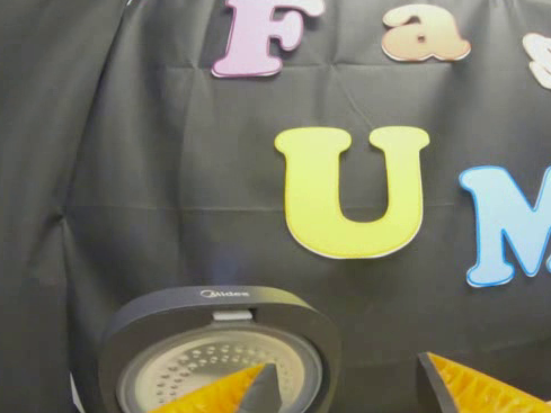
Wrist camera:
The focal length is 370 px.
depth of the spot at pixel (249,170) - 808 millimetres
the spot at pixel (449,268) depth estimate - 715 millimetres
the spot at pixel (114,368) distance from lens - 250 millimetres
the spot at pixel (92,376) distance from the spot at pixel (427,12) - 1482 millimetres
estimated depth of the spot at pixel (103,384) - 244 millimetres
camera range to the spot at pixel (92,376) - 729 millimetres
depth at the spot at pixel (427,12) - 873 millimetres
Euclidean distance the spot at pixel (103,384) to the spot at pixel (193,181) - 616 millimetres
